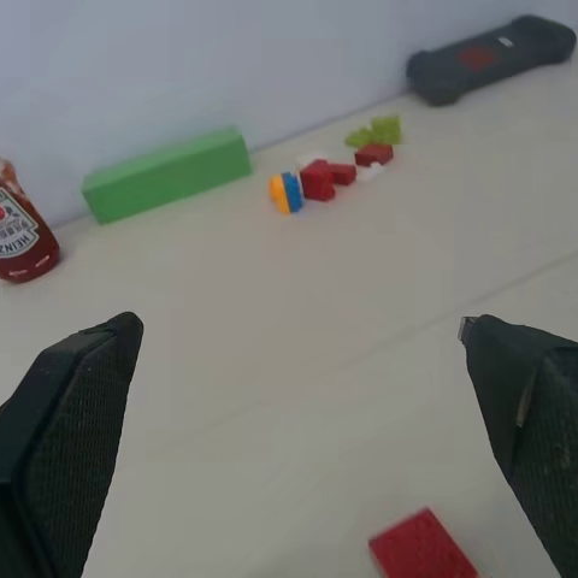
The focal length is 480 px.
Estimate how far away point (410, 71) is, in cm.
62.0
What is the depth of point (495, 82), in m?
0.59
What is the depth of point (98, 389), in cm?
7.8
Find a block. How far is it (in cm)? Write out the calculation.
Position in the image: (171, 174)
Opposite edges: (86, 202), (246, 148)
Span in pixels = √((246 − 86)² + (202 − 148)²) = 169 px
Physical span ≈ 20.4 cm
Depth = focal length × physical span / span in pixels = 480 × 20.4 / 169 = 57.9 cm
